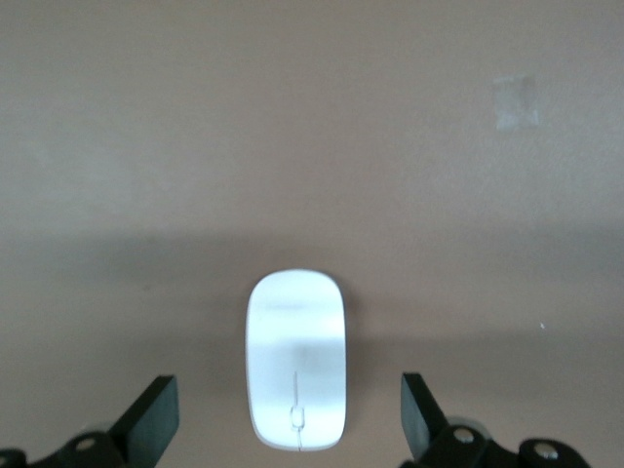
What's the 3D distance the mouse near (295,360) to the surface at (57,179)?
19.2 centimetres
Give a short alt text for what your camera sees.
A white computer mouse on a beige-brown surface between two black gripper fingers.
How far into the scene is the mouse near (295,360), counting from the camera?
23.0 centimetres
What's the camera's distance to the surface at (237,87)?
22.7 centimetres
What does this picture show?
It shows a smooth white computer mouse on a plain beige-brown surface, with my open black gripper fingers on either side at the bottom of the view.
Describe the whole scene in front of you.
A white computer mouse with rounded ends lies on a plain beige-brown surface, between the two dark fingers of my gripper. A small translucent square patch, like a piece of clear tape, is on the surface toward the upper right. Soft shadows fall across the surface around the mouse.
Relative to the camera, is the surface at (415,107) nearer than the surface at (106,453)? Answer yes or no.
no
